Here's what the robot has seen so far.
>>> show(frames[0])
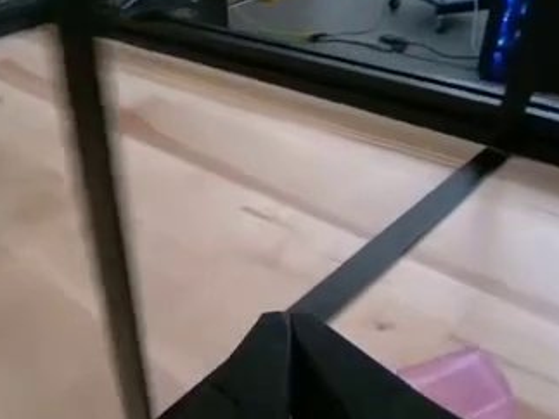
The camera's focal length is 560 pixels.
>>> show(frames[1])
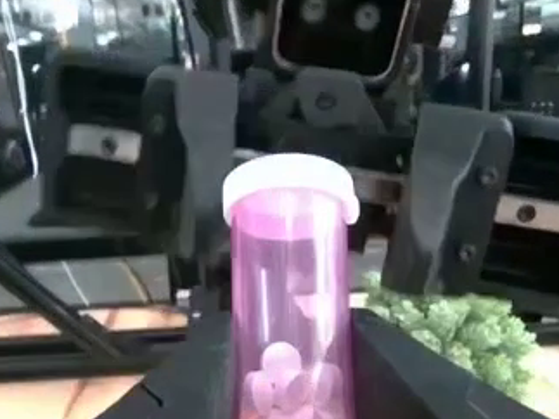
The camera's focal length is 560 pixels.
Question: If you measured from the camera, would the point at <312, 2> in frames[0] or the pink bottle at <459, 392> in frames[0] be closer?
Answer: pink bottle at <459, 392> in frames[0]

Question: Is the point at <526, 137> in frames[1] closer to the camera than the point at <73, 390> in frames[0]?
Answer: No.

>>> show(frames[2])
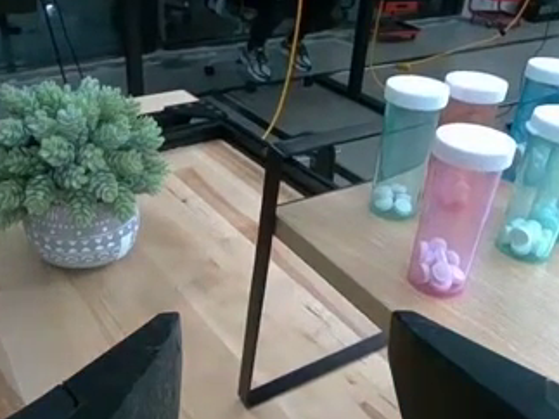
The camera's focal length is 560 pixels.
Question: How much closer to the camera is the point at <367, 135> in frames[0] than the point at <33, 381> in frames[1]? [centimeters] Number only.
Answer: 27.1

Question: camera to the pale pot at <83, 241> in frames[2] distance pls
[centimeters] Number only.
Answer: 42.2

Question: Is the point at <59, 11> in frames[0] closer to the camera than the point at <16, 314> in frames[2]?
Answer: Yes.

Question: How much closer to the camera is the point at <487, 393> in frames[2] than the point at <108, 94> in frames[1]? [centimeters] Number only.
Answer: 13.8

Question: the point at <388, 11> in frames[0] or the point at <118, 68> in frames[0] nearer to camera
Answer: point at <118, 68> in frames[0]

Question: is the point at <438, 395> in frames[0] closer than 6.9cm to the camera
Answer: No.

